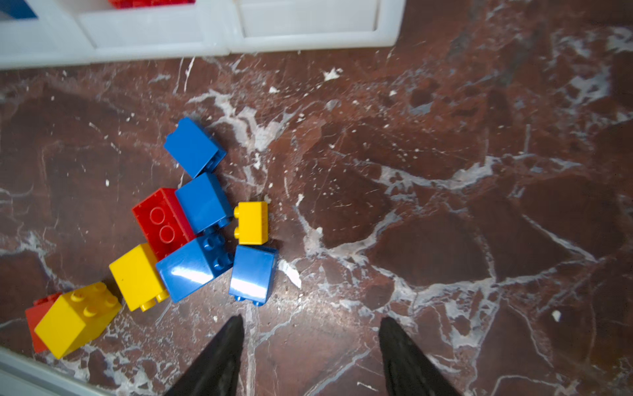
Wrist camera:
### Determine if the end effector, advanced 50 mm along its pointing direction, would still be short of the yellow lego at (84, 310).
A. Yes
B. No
A

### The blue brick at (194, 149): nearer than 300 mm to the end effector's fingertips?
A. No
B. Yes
B

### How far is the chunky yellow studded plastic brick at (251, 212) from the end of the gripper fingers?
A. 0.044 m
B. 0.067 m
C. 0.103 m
C

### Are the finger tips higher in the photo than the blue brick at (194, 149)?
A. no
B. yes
A

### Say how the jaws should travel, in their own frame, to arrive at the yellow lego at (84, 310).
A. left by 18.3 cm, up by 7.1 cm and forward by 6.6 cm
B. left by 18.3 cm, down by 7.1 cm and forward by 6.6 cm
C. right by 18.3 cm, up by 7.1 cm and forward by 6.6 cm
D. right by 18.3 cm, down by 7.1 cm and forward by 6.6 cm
B

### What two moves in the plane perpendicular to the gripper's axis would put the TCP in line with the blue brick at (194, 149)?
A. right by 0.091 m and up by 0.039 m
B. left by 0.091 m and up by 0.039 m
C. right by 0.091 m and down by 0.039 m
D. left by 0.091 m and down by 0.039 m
B

